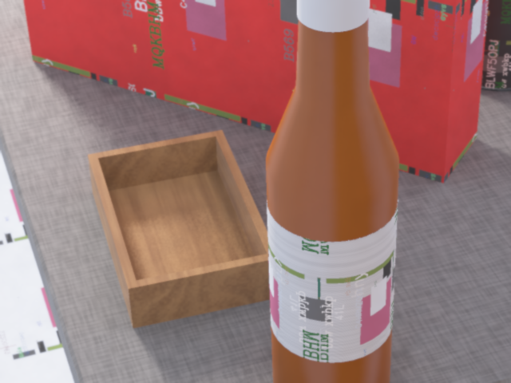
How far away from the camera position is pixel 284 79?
2.751 feet

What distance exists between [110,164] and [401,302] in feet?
0.639

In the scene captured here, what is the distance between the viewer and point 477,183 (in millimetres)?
822

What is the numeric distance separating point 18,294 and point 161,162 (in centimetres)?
101.6

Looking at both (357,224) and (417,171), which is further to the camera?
(417,171)

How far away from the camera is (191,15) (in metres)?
0.847

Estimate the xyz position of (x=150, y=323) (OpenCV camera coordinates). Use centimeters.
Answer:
(-5.6, 7.1, 73.3)

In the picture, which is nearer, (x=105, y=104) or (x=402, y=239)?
(x=402, y=239)

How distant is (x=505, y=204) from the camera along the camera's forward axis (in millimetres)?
805

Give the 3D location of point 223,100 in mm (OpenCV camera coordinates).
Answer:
(-21, -58, 875)

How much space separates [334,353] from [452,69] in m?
0.206

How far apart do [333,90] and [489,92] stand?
0.349m

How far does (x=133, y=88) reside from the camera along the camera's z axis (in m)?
0.910

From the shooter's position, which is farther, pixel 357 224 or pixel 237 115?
pixel 237 115

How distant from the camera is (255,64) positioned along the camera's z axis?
0.844m

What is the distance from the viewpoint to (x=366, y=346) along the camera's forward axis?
2.135ft

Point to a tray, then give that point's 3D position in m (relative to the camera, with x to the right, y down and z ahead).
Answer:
(180,227), at (-0.043, 0.021, 0.793)

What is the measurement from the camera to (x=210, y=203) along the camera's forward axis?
2.656 feet
